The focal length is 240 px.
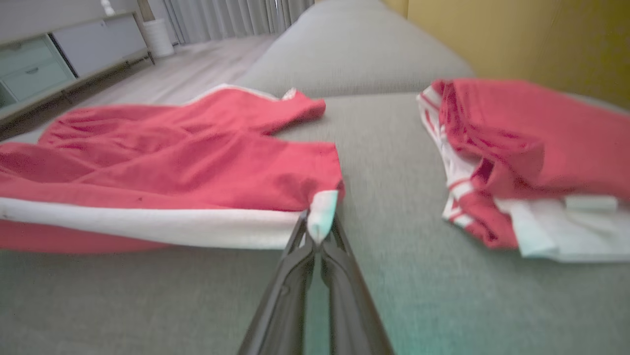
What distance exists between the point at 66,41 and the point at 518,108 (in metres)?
2.651

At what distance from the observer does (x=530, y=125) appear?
0.165m

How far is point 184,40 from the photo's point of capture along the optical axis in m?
3.284

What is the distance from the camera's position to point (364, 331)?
0.184 feet

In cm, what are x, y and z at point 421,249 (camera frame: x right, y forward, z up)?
(6.3, 14.4, -3.1)

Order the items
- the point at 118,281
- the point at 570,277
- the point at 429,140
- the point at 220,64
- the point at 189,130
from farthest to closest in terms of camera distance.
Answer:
1. the point at 220,64
2. the point at 189,130
3. the point at 429,140
4. the point at 118,281
5. the point at 570,277

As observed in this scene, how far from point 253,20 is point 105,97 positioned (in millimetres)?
2142

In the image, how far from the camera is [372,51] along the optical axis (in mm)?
558

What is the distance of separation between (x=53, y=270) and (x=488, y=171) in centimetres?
29.8

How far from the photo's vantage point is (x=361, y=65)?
51.0 centimetres

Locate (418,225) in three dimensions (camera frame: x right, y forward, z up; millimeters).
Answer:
(66, 156, -18)

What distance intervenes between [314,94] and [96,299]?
1.519 feet

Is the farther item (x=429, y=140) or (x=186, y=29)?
(x=186, y=29)

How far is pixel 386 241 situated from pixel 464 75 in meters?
0.506

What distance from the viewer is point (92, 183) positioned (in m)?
0.176

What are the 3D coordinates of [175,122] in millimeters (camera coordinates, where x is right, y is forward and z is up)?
(-160, 275, 85)

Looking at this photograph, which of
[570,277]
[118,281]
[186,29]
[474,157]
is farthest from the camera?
[186,29]

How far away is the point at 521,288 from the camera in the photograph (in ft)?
0.405

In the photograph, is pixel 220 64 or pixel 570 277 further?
pixel 220 64

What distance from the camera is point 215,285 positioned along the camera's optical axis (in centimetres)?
13.9

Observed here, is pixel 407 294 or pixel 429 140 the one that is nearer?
pixel 407 294

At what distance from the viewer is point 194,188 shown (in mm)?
183

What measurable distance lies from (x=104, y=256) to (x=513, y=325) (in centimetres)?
24.5
